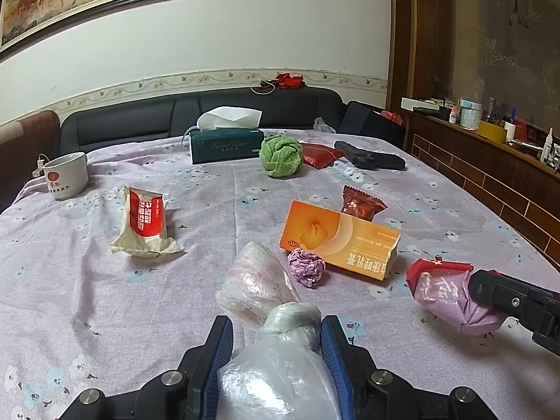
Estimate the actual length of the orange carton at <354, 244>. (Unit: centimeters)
approximately 10.4 centimeters
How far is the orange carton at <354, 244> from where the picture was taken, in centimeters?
approximately 23.8 centimeters
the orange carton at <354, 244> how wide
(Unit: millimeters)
approximately 46 millimeters
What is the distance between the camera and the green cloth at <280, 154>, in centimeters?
approximately 42.6 centimeters
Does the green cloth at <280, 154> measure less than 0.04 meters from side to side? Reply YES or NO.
NO
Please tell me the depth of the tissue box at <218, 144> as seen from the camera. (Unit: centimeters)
approximately 50.3 centimeters
